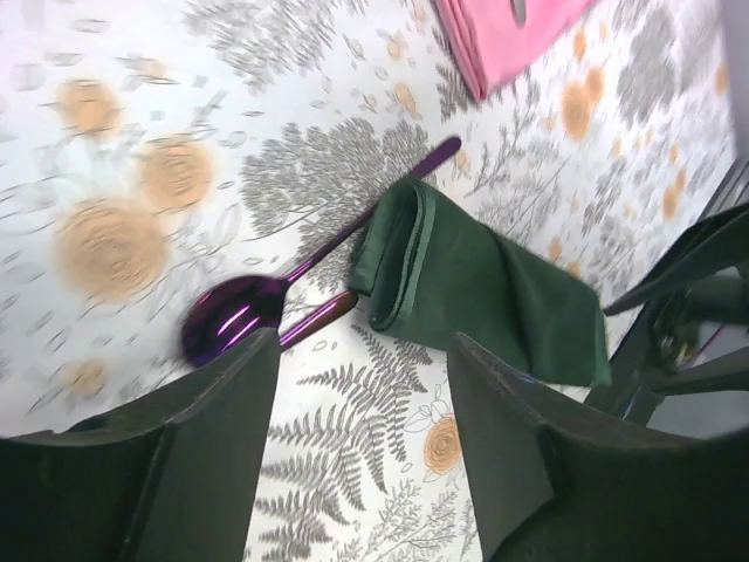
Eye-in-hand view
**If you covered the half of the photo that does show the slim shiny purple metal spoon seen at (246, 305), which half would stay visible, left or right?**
right

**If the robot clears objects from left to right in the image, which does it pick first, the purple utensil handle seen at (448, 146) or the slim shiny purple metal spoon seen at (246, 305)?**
the slim shiny purple metal spoon

